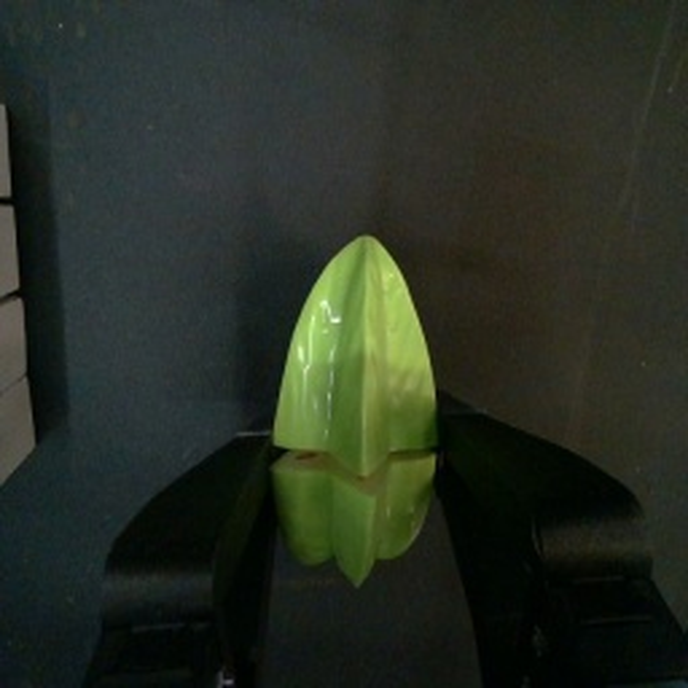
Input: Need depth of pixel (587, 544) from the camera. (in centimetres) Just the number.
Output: 7.1
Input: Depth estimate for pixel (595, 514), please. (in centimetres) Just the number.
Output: 7.3
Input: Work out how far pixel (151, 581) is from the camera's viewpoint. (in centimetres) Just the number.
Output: 6.9
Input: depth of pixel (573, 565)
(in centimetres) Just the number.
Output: 7.1
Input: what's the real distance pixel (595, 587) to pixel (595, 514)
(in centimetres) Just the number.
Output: 0.9
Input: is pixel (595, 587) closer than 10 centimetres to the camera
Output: Yes
